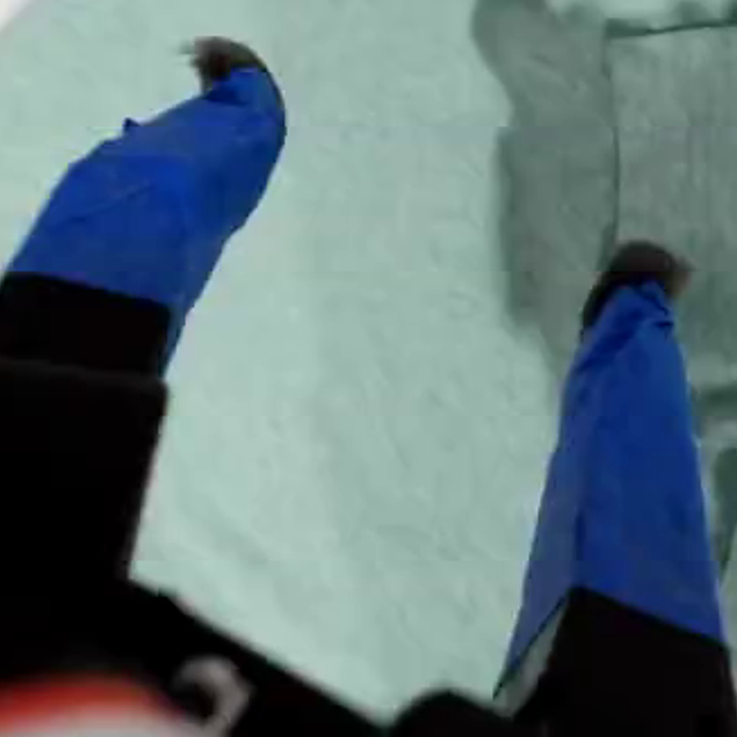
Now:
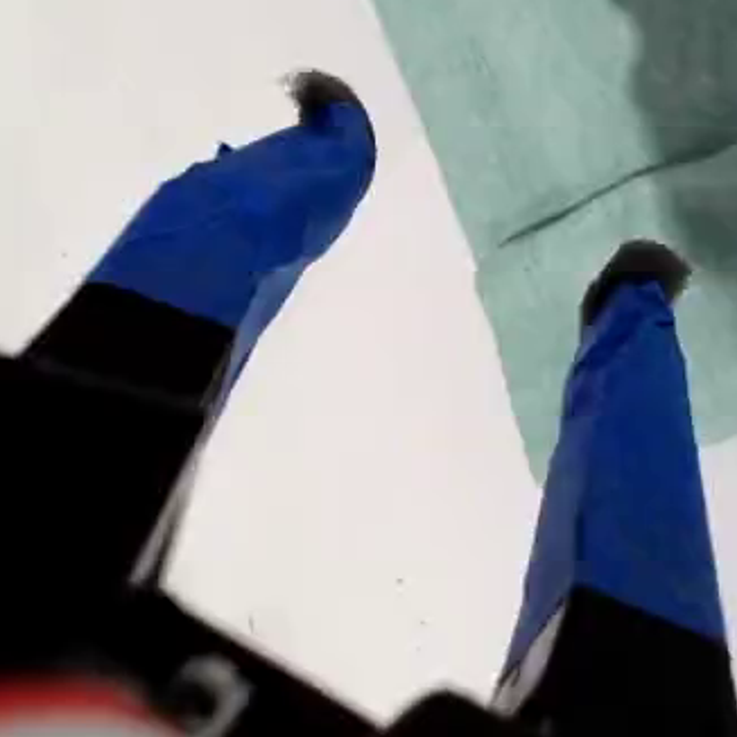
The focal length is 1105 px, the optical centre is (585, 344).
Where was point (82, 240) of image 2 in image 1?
out of view
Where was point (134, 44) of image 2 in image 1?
out of view
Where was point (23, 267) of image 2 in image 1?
out of view
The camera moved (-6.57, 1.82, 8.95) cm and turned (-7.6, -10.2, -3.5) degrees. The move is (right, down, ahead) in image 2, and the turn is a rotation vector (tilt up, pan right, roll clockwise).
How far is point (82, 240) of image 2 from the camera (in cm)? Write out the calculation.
Match in image 1: out of view, so can't triangulate
Depth ≈ 37.5 cm
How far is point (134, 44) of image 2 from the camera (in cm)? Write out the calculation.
Match in image 1: out of view, so can't triangulate
Depth ≈ 33.0 cm
